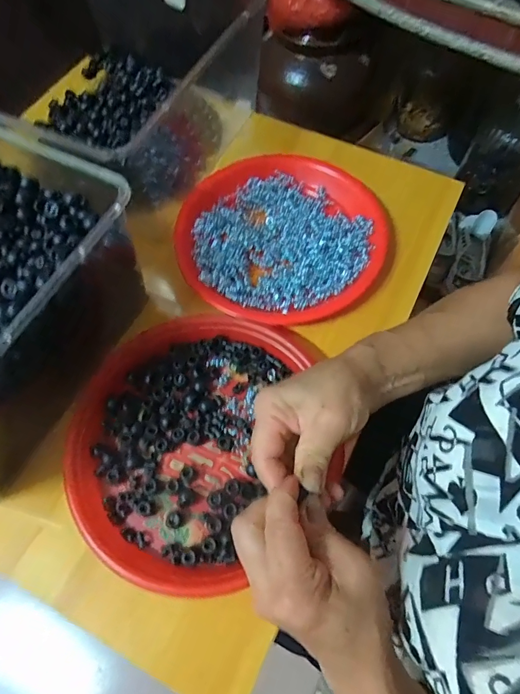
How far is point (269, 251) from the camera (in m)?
0.433
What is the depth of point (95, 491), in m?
0.351
